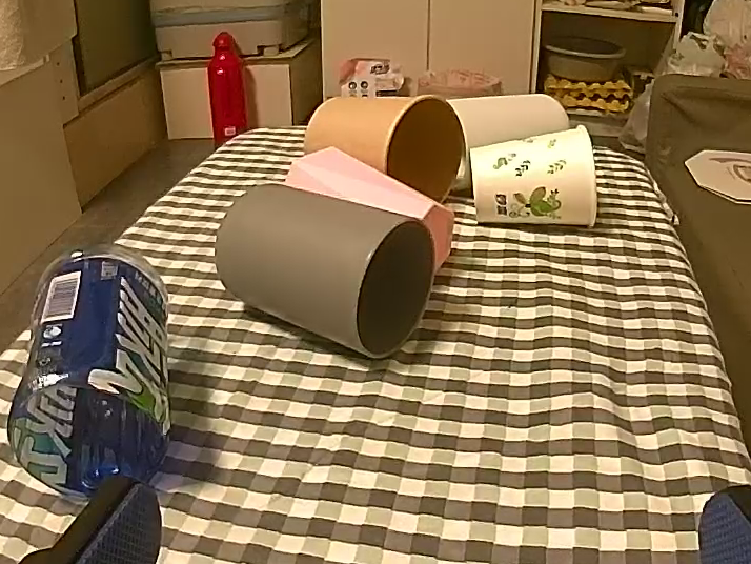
If you ran a tape measure from the lens to each object, which of the grey cup at (330,266) or the tan cup at (419,157) would give the larger reading? the tan cup
For a loop over y counting down from height-1 in top-left-origin pixel coordinates, which is reached first, the tan cup at (419,157) or the grey cup at (330,266)? the grey cup
Of the statements the tan cup at (419,157) is nearer or the grey cup at (330,266) is nearer, regarding closeness to the lens, which one is an error? the tan cup is nearer
